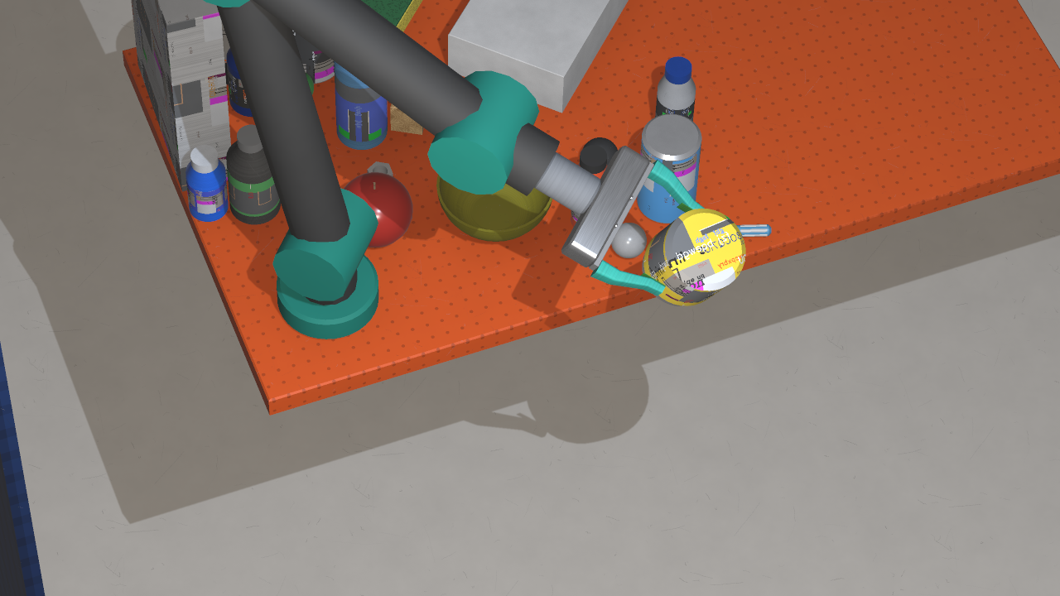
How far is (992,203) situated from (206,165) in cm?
149.9

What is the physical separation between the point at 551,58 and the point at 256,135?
0.369 m

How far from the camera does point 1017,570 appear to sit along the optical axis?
4577 mm

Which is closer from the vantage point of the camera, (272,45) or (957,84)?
(272,45)

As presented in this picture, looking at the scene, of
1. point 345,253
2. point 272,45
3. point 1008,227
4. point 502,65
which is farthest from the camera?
point 1008,227

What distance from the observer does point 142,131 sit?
4977mm

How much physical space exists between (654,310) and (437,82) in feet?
4.602

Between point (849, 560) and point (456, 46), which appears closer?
point (456, 46)

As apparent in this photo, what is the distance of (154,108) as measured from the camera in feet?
13.052

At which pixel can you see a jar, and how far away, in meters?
(695, 257), 3.481 meters

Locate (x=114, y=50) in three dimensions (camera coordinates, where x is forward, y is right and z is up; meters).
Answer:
(5.063, -0.603, 0.359)

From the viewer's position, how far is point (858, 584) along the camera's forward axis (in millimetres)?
4559

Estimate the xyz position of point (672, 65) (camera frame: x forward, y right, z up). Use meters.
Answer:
(3.884, 0.159, 0.259)

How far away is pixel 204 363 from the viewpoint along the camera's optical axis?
4743mm

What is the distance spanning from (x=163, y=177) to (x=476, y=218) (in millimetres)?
1128

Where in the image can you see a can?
[678,155]

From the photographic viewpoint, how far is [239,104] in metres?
3.973

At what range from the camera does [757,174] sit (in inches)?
155.62

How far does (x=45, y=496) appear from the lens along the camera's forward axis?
4612mm
